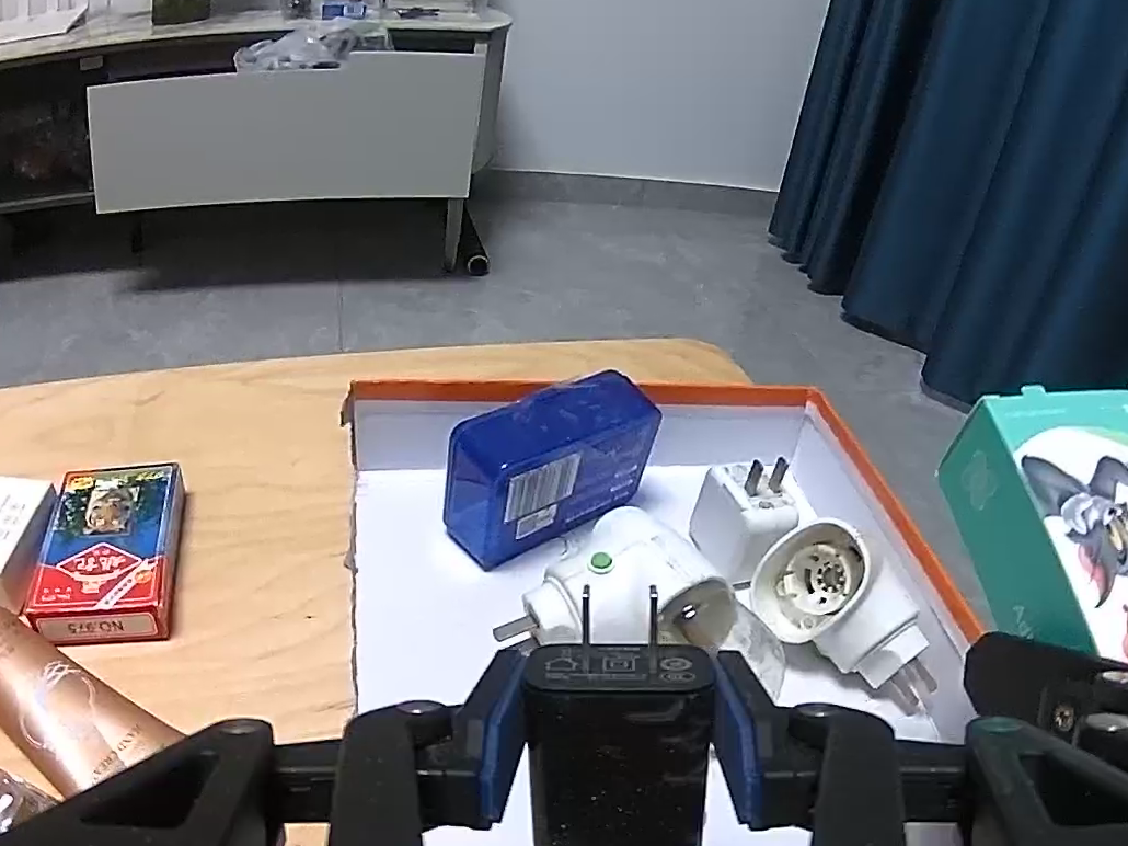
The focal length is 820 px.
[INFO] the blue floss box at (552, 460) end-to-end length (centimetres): 9.8
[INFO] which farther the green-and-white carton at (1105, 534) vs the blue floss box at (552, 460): blue floss box
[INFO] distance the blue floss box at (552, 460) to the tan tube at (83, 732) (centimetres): 20.1
